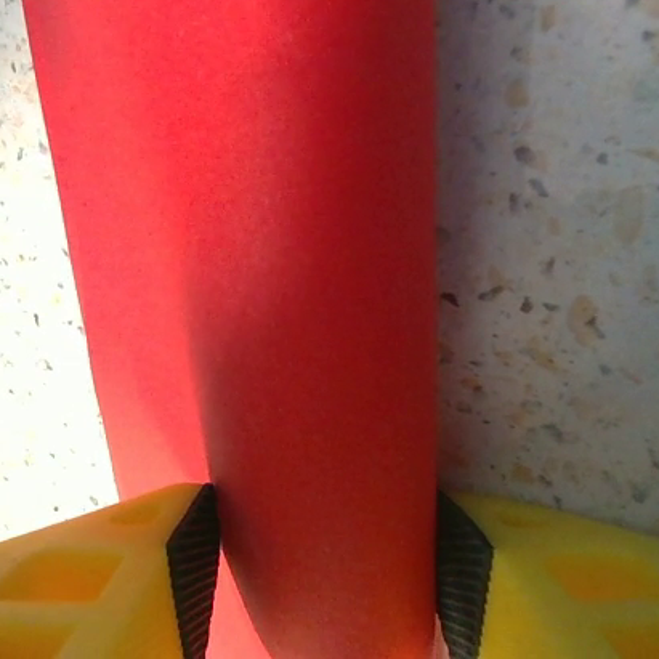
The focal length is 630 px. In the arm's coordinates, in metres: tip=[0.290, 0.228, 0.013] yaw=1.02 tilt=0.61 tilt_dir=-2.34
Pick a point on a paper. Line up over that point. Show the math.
Paper: at (254, 210)
Where the gripper would land: (329, 513)
Gap right in the image ~ 0.003 m
Gap up in the image ~ 0.049 m
Image right, in the arm's axes = (cos(yaw), sin(yaw)) = (cos(1.02), sin(1.02)) = (0.523, 0.852)
Image up, in the arm's axes = (-sin(yaw), cos(yaw)) = (-0.852, 0.523)
Move = gap right * image right + gap up * image up = 0.003 * (0.523, 0.852) + 0.049 * (-0.852, 0.523) = (-0.040, 0.028) m
Goal = tip + move = (0.290, 0.228) + (-0.040, 0.028) = (0.250, 0.256) m
Length of the move = sqrt((-0.040)**2 + 0.028**2) = 0.049 m
Already lined up (within 0.02 m)? 0.049 >= 0.02, so no
